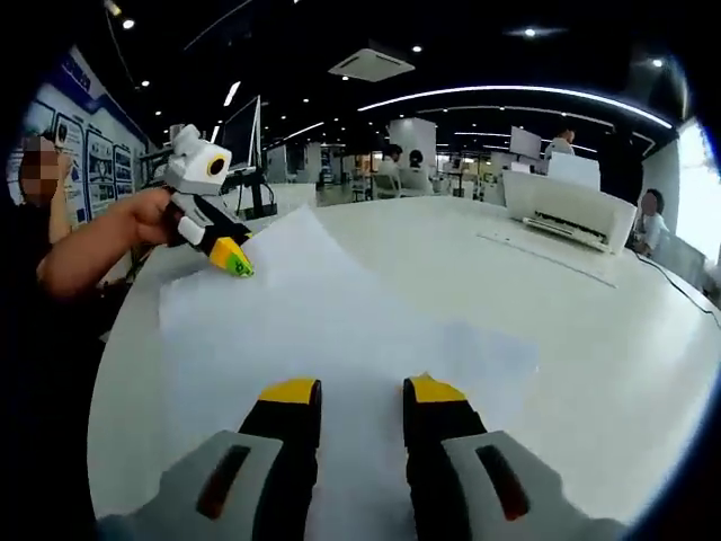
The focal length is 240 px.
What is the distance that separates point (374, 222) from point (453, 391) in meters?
0.439

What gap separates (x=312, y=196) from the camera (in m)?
2.004

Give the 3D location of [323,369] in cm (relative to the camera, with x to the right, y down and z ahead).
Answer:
(-2.2, 5.5, 12.9)

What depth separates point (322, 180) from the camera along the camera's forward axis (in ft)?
16.482

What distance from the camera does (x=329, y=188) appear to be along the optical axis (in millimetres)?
5093

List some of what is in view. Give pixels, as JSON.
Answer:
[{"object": "table", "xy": [608, 338]}, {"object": "printer", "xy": [563, 209]}]

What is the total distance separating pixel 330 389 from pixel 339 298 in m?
0.099

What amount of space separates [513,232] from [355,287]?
0.421 meters

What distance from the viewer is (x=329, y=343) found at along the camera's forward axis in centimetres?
15.1

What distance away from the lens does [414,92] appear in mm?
3611

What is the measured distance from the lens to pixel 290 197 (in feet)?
6.242

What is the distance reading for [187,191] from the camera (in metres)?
0.207

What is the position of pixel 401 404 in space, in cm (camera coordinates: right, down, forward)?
(2.0, 6.5, 10.6)

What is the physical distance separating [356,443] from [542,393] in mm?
108

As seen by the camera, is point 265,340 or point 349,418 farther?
point 265,340

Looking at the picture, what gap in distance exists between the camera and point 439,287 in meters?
0.223

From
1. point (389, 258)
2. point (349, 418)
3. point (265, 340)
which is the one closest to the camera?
point (349, 418)

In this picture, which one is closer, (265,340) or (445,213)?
(265,340)
